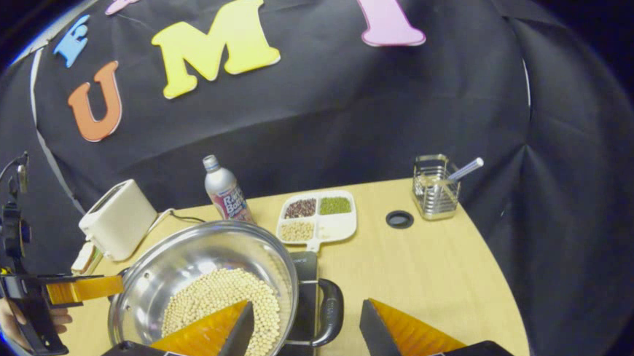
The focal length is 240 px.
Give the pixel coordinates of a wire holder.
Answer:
(436, 194)

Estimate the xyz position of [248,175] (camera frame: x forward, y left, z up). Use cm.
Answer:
(62.6, 18.8, 1.3)

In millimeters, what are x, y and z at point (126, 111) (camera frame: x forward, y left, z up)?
(511, 567, 266)

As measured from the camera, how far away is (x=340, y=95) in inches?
20.16

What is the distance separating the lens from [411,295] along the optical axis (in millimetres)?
258

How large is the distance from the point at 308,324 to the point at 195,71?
2.147ft

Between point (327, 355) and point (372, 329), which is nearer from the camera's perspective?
point (372, 329)

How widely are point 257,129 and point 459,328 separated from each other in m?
0.60

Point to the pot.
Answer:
(179, 260)

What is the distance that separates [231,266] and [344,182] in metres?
0.41

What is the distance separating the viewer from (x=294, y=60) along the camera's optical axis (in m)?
0.48

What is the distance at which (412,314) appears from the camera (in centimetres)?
23.0

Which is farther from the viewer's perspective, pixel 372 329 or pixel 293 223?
pixel 293 223

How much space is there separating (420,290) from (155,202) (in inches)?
33.46

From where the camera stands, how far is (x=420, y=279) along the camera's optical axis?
0.915ft

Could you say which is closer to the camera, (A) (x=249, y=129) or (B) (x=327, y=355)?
(B) (x=327, y=355)

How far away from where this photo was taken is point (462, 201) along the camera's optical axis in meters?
0.62

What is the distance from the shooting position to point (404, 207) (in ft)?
1.44

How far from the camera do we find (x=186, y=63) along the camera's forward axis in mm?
476
